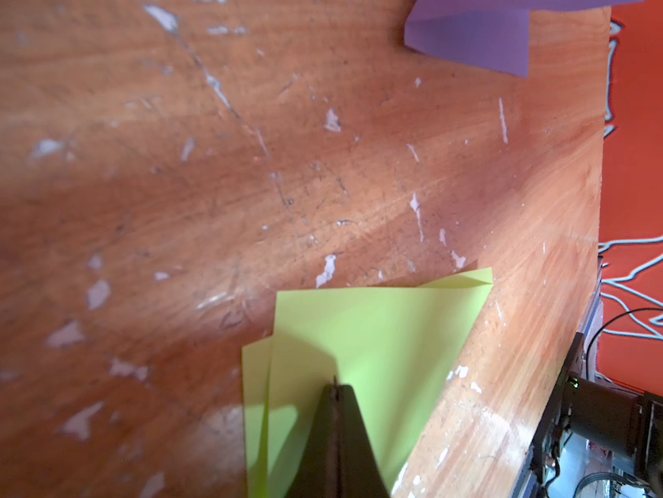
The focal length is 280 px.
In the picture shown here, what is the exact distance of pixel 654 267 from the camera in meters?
0.48

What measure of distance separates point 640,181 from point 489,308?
0.52 meters

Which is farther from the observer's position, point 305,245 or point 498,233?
point 498,233

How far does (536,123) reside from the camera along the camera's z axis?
20.8 centimetres

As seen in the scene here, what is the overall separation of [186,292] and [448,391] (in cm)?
14.9

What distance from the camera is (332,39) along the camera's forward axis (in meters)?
0.08

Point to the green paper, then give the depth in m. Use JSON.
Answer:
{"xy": [378, 335], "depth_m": 0.110}

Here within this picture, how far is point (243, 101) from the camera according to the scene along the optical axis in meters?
0.07

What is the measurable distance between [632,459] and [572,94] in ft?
1.21

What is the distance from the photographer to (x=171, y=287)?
6.4 cm

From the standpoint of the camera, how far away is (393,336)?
11.6cm

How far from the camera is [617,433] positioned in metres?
0.32

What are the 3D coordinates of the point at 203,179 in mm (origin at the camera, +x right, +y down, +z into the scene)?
(-30, -15, 66)

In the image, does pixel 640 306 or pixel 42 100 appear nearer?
pixel 42 100

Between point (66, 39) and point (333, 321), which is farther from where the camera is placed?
point (333, 321)

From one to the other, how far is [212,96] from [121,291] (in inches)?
1.76

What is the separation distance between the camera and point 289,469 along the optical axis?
89 mm

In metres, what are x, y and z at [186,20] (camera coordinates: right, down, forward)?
(-0.032, -0.047, 0.060)
